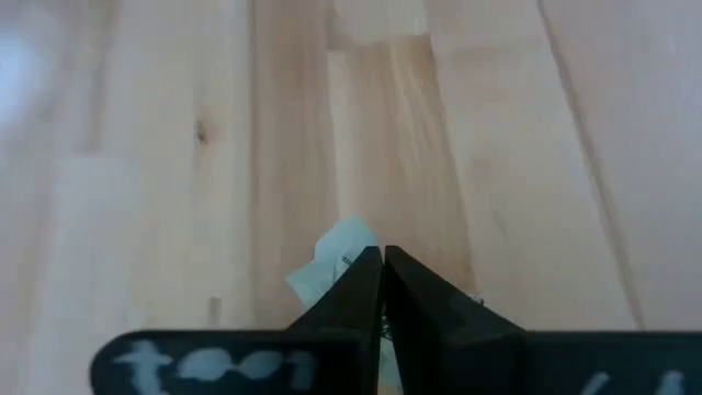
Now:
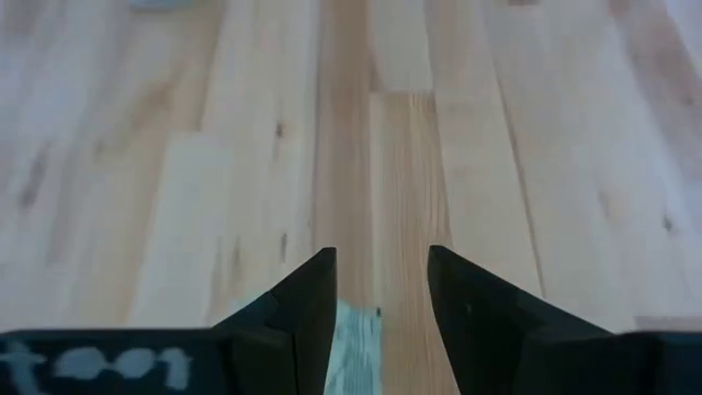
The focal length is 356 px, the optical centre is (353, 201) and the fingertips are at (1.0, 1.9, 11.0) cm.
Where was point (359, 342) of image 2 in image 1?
out of view
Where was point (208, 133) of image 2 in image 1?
[107, 152]
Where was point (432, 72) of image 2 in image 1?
[425, 7]
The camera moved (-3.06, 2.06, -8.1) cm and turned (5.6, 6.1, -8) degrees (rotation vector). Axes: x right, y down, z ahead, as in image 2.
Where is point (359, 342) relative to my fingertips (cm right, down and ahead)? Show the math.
In image 1: out of view, so can't triangulate
Estimated depth ≈ 17.3 cm
Right of the camera = (x − centre x) × depth ÷ focal length = (359 − 353) × 17.3 ÷ 356 = 0.3 cm
Down from the camera = (y − centre y) × depth ÷ focal length = (342 − 201) × 17.3 ÷ 356 = 6.9 cm
Offset = (right, down, depth) − fingertips = (0.3, 6.9, 17.3) − (1.0, 1.9, 11.0) = (-0.7, 5.0, 6.3) cm
If I closed now, would that point be between the fingertips? no
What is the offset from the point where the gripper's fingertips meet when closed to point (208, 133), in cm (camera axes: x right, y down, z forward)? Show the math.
In image 1: (107, 152)
Lens distortion: small
With the camera's turn undone = (107, 152) rotated by (-5.6, -6.1, 8) degrees = (58, 146)
Shift in x = 58 − 208 = -150 px
Pixels from centre = 58 − 353 = -295 px
Depth = (focal length × move right − pixels from centre × move ahead) ÷ shift = (356 × (-3.06) − (-295) × (-8.1)) ÷ (-150) = (-1089.36 − 2389.5) ÷ (-150) = -3478.86 ÷ (-150) = 23.2 cm
Right of the camera = (x − centre x) × depth ÷ focal length = (208 − 353) × 23.2 ÷ 356 = -9.4 cm
Down from the camera = (y − centre y) × depth ÷ focal length = (133 − 201) × 23.2 ÷ 356 = -4.4 cm
Offset = (right, down, depth) − fingertips = (-9.4, -4.4, 23.2) − (1.0, 1.9, 11.0) = (-10.4, -6.3, 12.2) cm
If I closed now, would that point be between the fingertips? no
